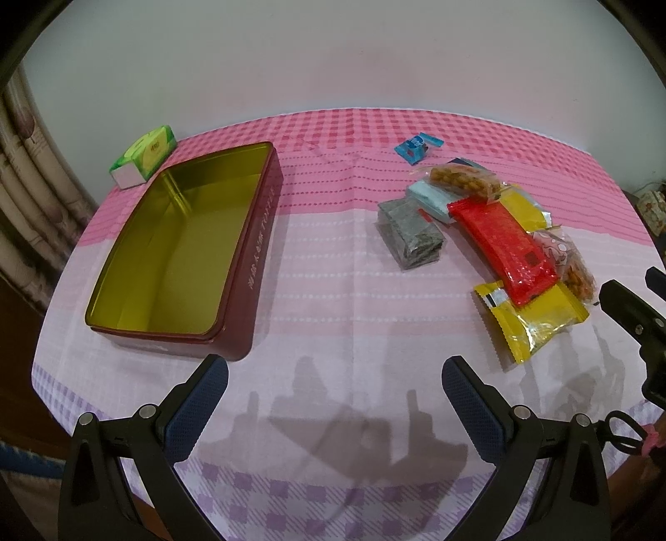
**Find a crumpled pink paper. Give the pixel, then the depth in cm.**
I can't see the crumpled pink paper here.

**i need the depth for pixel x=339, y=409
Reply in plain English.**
Pixel x=339, y=409 sits 15.8 centimetres from the camera.

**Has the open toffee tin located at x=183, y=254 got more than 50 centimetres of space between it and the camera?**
No.

